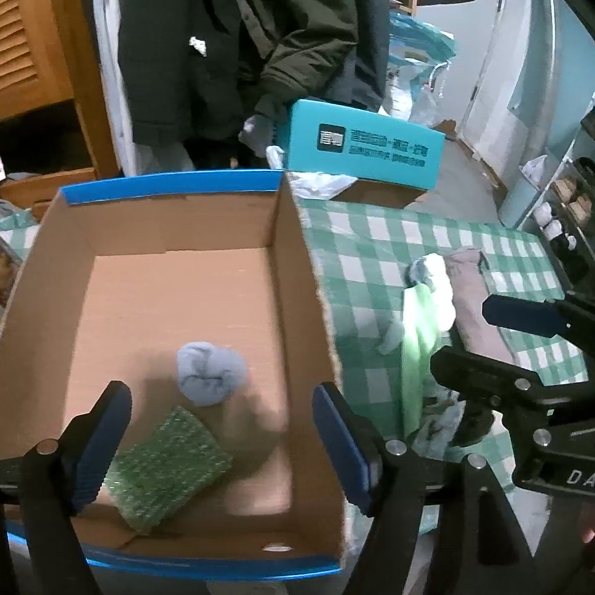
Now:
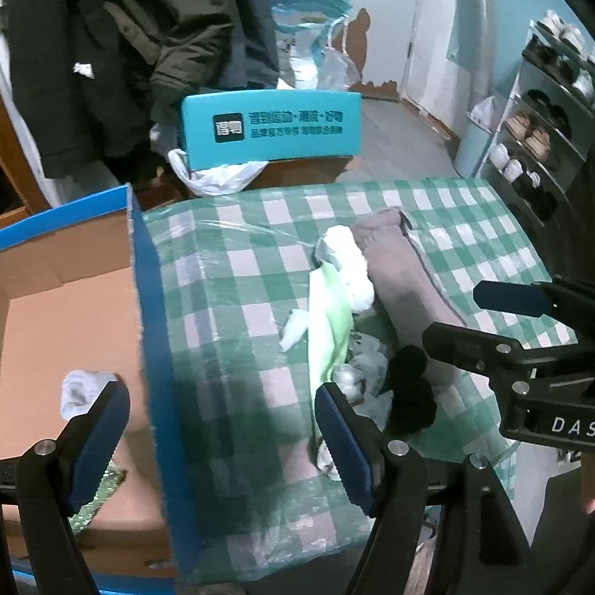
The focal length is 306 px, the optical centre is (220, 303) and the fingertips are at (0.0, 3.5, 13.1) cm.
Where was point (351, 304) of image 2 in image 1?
[439, 324]
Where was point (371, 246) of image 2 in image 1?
[457, 277]
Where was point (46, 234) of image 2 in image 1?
[175, 195]
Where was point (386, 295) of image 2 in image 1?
[465, 322]
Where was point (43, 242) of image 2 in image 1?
[166, 202]
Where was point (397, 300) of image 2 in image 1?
[472, 328]
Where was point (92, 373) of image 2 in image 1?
[218, 348]
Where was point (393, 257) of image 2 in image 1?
[472, 290]
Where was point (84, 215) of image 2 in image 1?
[224, 187]
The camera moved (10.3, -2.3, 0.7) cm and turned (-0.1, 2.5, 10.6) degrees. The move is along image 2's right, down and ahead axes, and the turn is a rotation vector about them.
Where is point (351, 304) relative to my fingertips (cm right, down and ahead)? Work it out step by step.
In image 1: (439, 324)
Lens distortion: too large to triangulate
Depth ≈ 28.0 cm
Right of the camera ≈ 12.8 cm
Down from the camera ≈ 0.0 cm
Offset = (right, down, depth) − fingertips = (12.8, 0.0, 28.0) − (0.0, 3.5, 13.1) = (12.8, -3.5, 14.9) cm
Would closing now pinch that exact spot? no
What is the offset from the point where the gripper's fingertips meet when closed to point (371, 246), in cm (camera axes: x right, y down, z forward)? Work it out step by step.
In image 1: (457, 277)
Lens distortion: too large to triangulate
Depth ≈ 29.5 cm
Right of the camera ≈ 16.2 cm
Down from the camera ≈ -6.1 cm
Offset = (right, down, depth) − fingertips = (16.2, -6.1, 29.5) − (0.0, 3.5, 13.1) = (16.2, -9.6, 16.4) cm
Would closing now pinch that exact spot? no
